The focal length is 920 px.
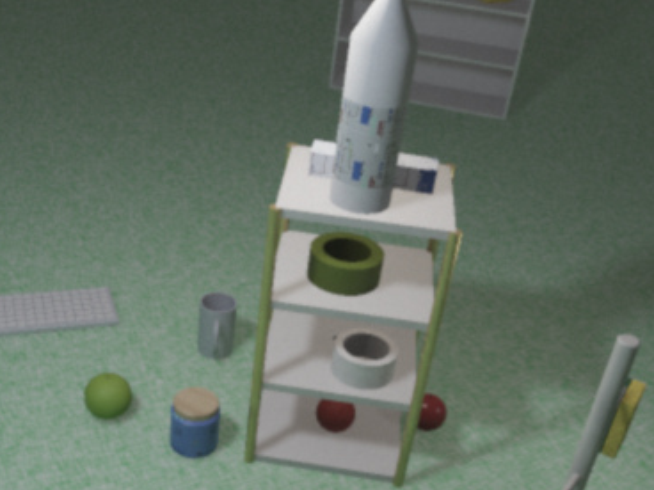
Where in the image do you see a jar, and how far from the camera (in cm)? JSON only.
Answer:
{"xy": [194, 423], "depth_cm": 146.3}

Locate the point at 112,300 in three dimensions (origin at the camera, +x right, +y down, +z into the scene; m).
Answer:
(-0.440, 0.114, 1.860)

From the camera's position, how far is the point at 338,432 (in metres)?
1.569

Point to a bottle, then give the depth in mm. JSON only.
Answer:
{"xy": [375, 103], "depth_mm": 1225}

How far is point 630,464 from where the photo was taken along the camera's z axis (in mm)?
1640

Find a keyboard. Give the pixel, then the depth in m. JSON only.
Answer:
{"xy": [0, 316], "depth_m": 1.757}

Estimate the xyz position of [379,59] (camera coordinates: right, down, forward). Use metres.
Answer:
(0.064, -0.233, 1.197)

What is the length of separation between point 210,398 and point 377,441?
0.997 feet

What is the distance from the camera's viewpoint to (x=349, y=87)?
1238 mm

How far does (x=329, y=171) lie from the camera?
1.385 meters

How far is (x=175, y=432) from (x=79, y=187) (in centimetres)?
101.9

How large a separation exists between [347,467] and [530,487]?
31.1 cm

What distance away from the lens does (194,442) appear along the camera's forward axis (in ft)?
4.852

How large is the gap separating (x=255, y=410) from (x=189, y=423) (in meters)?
0.110

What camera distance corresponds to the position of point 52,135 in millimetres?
2568

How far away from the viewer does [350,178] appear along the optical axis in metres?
1.280

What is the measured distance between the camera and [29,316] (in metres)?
1.767
